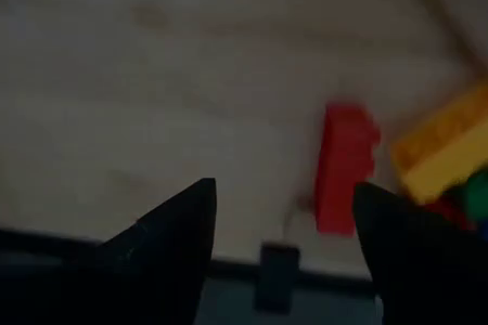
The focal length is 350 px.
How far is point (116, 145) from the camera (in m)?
0.211
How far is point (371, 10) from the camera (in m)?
0.170
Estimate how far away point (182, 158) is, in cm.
21.1
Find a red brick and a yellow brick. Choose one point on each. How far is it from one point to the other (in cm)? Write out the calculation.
Red brick: at (345, 179), depth ~ 17.3 cm
Yellow brick: at (463, 141), depth ~ 16.0 cm
Difference in the image plane ~ 5.5 cm
Depth difference = 17.3 - 16.0 = 1.3 cm
Distance = sqrt(difference in the image plane**2 + depth difference**2) = sqrt(5.5**2 + 1.3**2) = 5.7 cm
